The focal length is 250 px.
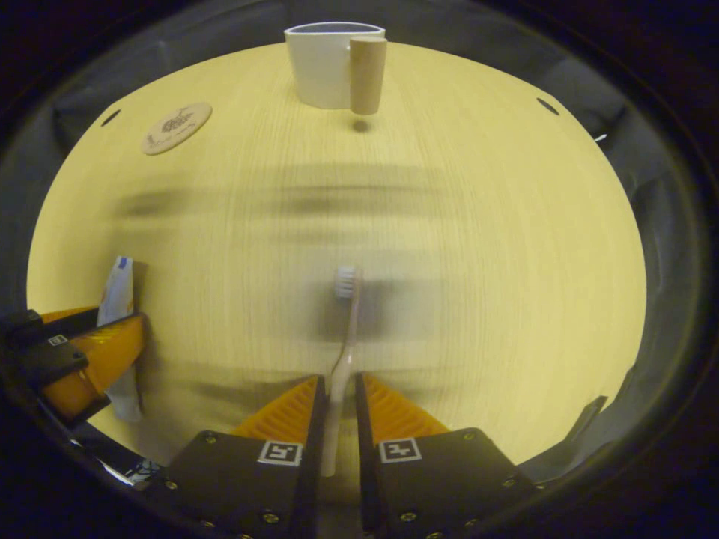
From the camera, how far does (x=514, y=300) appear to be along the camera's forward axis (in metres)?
0.15

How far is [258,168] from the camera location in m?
0.16

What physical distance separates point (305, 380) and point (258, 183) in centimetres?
15.6

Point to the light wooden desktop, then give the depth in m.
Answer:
(495, 224), 0.164 m

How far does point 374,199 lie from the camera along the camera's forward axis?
15.9 centimetres

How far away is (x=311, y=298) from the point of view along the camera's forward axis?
14.4cm

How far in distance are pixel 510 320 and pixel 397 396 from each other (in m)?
0.11

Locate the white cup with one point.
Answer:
(323, 64)

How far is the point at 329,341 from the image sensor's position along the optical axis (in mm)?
140

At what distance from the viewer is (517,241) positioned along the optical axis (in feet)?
0.54

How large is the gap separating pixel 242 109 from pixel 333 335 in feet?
0.82

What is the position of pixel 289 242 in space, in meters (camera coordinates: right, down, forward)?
(-0.045, -0.020, 0.149)

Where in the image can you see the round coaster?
(177, 127)

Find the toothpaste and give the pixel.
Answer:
(117,299)

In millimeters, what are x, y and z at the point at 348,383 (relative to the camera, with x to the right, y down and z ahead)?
(-6, 82, 136)

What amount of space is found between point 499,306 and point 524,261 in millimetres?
50

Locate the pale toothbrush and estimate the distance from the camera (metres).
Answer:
(343,370), 0.136 metres

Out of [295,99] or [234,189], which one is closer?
[234,189]

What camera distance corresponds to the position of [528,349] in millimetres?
150

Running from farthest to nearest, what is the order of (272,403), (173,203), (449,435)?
(173,203) → (272,403) → (449,435)

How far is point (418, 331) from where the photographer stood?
146mm

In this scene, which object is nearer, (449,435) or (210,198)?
(449,435)
